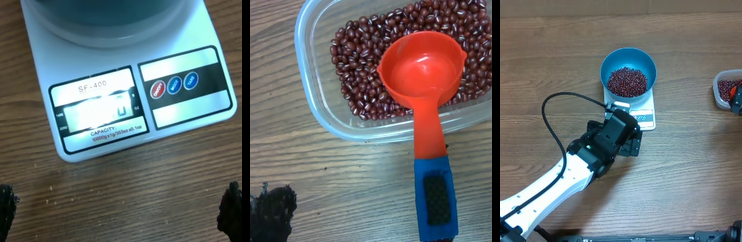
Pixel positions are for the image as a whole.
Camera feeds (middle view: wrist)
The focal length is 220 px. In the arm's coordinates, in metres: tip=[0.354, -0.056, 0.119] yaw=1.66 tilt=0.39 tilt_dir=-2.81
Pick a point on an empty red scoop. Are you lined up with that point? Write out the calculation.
Empty red scoop: at (422, 72)
Where the gripper would land: (408, 172)
Gap right in the picture ≈ 0.007 m
Gap up in the picture ≈ 0.070 m
Picture right, in the arm's axes = (cos(yaw), sin(yaw)) = (cos(1.66), sin(1.66)) = (-0.089, 0.996)
Picture up, in the arm's axes = (-sin(yaw), cos(yaw)) = (-0.996, -0.089)
Move = gap right × picture right + gap up × picture up = 0.007 × (-0.089, 0.996) + 0.070 × (-0.996, -0.089) = (-0.070, 0.001) m
Goal = tip + move = (0.354, -0.056) + (-0.070, 0.001) = (0.284, -0.055) m
Length of the move = √((-0.070)² + 0.001²) = 0.070 m
Lined up (within 0.02 m)? 0.070 ≥ 0.02, so no
